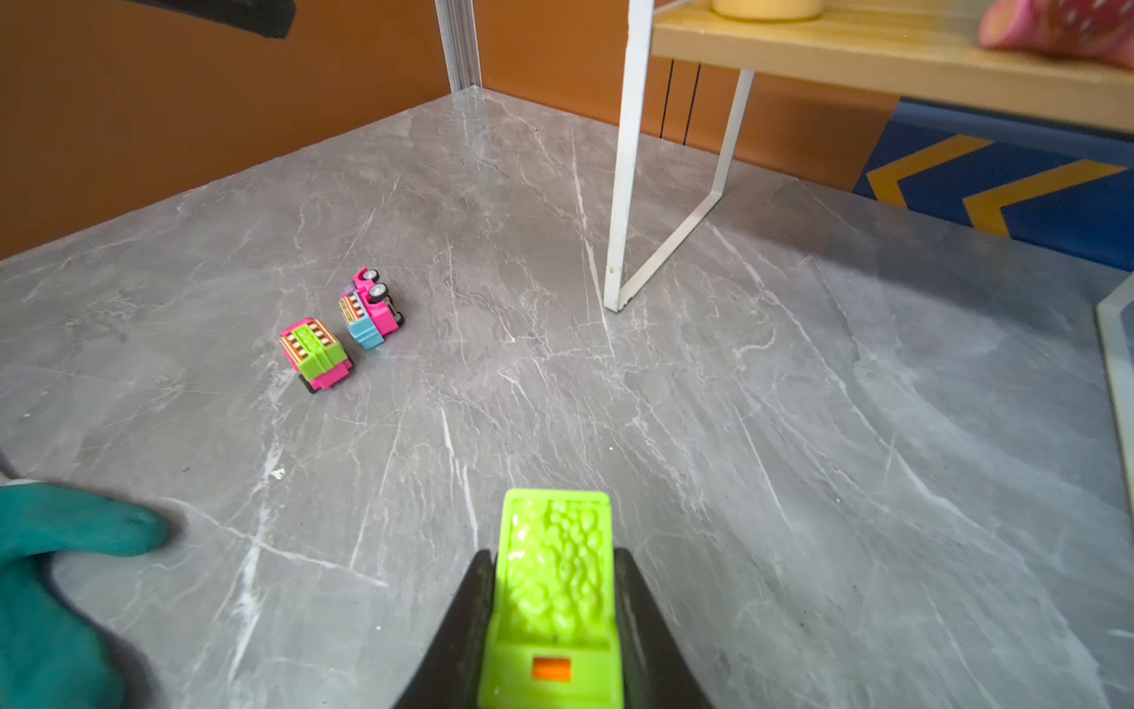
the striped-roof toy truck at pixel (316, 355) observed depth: 23.1 cm
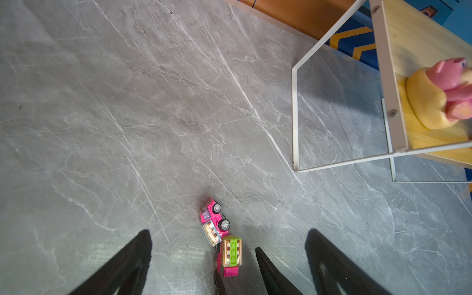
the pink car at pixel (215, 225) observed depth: 21.5 cm
